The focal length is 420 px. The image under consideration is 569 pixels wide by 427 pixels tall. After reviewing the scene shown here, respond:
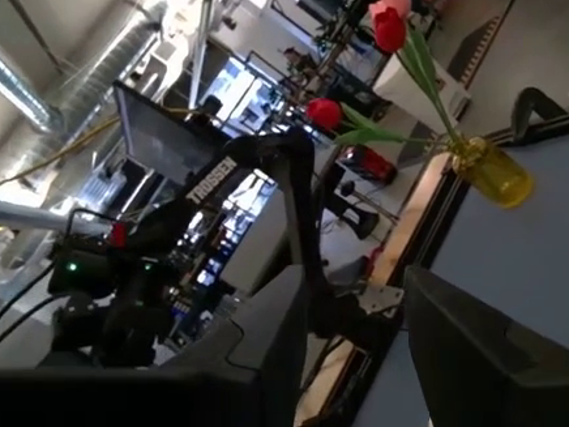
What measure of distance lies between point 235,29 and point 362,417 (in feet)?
17.458

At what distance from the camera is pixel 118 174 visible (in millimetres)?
5174

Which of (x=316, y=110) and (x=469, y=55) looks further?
(x=469, y=55)

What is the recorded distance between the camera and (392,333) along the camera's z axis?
0.647 meters

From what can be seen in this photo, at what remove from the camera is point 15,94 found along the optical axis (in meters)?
3.474

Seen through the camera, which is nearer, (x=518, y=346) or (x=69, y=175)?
(x=518, y=346)

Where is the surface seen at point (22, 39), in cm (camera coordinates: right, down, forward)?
(-219.4, -146.3, 370.6)

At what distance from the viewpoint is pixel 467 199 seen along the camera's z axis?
2.232ft

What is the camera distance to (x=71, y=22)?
4.139 meters

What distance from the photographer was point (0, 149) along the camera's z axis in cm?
415.8

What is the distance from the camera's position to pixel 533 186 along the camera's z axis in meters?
0.555

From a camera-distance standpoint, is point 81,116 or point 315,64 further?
point 315,64

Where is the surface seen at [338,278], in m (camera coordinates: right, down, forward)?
(0.299, 0.354, 2.298)

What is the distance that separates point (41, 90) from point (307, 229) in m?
4.520

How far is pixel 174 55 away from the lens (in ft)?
17.355

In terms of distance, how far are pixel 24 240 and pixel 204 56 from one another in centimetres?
295.8

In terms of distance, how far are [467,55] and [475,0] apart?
1.025 metres

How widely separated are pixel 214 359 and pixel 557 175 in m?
0.593

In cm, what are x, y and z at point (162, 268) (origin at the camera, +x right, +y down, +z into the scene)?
(-16.3, 7.4, 58.5)

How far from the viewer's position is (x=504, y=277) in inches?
20.04

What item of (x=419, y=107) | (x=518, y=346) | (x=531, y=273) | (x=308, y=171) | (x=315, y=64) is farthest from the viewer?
(x=315, y=64)

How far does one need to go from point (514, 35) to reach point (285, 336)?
3.455m

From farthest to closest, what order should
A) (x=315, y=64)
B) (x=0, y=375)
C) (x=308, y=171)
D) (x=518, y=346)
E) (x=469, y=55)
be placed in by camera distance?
(x=315, y=64) → (x=469, y=55) → (x=308, y=171) → (x=518, y=346) → (x=0, y=375)
